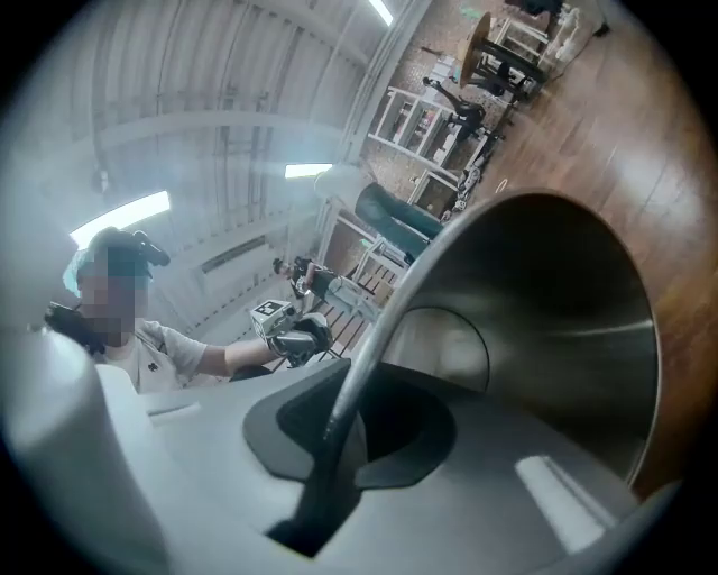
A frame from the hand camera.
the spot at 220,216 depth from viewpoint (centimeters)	199.5
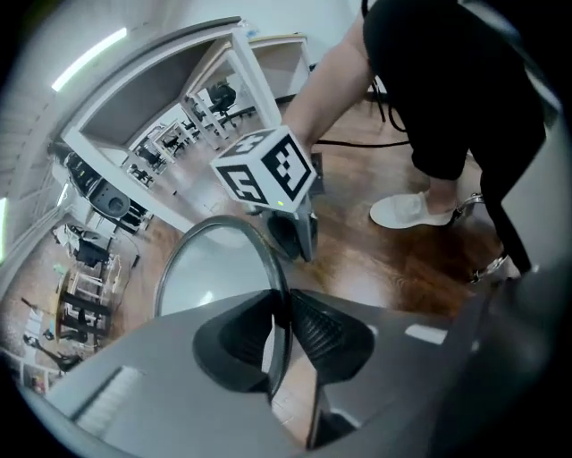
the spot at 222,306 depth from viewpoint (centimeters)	6.9
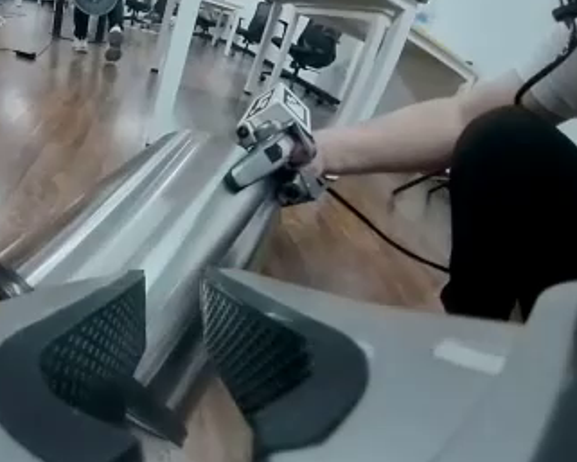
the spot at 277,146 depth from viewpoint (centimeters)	30.8
